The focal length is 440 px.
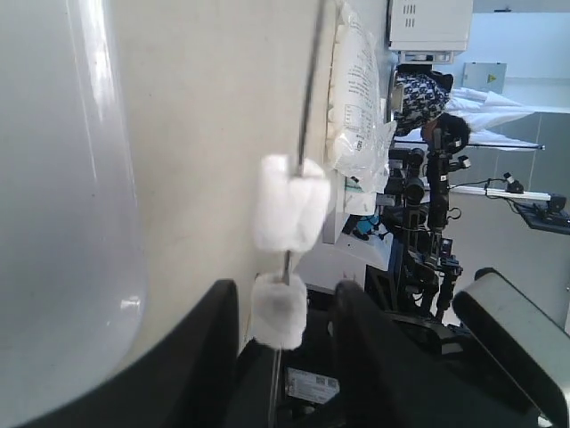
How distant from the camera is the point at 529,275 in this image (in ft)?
12.409

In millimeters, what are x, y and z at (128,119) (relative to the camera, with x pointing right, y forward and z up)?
(-83, 236, 40)

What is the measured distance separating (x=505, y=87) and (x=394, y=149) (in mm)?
3556

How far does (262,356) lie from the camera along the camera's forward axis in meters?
0.447

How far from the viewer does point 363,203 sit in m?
0.903

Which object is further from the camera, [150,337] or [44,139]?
[150,337]

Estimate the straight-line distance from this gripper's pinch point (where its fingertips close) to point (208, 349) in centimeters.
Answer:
3.2

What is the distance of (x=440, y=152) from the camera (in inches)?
54.46

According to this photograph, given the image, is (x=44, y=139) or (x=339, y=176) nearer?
(x=44, y=139)

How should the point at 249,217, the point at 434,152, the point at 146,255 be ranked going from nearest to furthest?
the point at 146,255 < the point at 249,217 < the point at 434,152

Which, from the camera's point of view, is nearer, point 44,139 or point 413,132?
point 44,139

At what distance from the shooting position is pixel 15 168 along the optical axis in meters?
0.169

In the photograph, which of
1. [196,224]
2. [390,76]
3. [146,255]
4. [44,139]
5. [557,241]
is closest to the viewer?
[44,139]

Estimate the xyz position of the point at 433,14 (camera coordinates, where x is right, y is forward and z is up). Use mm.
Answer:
(462, 1366, 551)

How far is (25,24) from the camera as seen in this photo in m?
0.168

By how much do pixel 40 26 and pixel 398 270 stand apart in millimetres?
1578

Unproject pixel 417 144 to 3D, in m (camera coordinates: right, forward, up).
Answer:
(0.558, 1.836, 0.206)

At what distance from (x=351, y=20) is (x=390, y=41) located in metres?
0.790

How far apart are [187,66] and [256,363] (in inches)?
11.64

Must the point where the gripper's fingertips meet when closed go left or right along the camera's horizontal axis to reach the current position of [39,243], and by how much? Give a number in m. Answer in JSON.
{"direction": "left", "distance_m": 0.102}

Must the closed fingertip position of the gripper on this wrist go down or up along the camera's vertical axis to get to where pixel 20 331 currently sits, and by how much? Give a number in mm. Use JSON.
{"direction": "down", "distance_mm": 23}

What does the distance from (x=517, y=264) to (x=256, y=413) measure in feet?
12.888

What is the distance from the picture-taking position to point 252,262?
0.435 metres

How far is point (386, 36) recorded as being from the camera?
4.691ft

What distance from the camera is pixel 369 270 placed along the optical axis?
65.60 inches

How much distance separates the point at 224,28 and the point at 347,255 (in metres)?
1.394

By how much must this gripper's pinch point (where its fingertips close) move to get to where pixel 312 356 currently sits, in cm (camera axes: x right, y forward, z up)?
(2.9, 36.1, -14.6)
